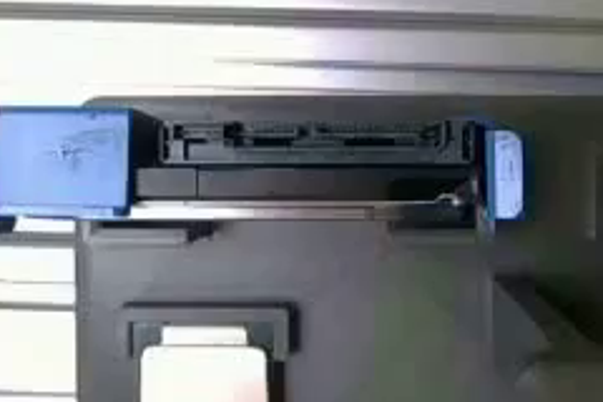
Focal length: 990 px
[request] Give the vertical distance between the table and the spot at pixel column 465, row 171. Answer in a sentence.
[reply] It's 15.7 cm up.
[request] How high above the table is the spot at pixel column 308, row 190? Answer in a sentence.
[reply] Its height is 15.7 cm.
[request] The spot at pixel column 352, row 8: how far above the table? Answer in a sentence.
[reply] Its height is 0.0 cm.
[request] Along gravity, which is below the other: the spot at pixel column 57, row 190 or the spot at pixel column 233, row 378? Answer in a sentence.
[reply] It's the spot at pixel column 233, row 378.
